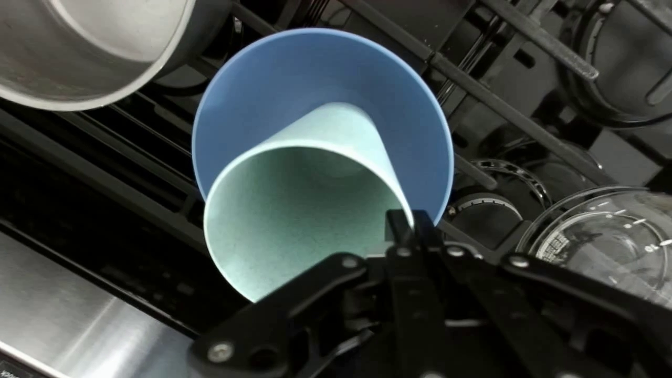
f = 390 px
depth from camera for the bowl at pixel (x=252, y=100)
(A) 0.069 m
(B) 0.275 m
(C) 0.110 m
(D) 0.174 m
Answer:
(B)
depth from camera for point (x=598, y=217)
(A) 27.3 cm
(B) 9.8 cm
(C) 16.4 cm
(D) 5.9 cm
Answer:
(A)
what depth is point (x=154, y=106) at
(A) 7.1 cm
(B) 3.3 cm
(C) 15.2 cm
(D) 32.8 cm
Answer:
(D)
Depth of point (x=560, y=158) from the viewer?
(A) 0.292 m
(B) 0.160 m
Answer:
(A)
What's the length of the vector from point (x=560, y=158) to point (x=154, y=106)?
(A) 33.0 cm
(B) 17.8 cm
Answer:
(A)
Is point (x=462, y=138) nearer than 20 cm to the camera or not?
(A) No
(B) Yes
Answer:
(A)
